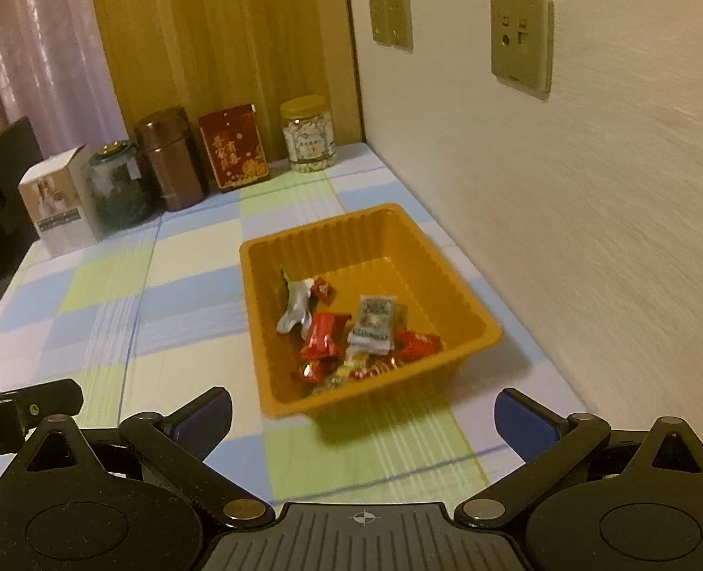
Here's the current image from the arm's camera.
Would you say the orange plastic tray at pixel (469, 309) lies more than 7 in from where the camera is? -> Yes.
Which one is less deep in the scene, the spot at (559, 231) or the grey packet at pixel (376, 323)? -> spot at (559, 231)
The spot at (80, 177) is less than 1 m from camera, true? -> Yes.
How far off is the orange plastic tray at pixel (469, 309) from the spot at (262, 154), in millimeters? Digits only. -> 554
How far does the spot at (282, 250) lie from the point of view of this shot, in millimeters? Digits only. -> 512
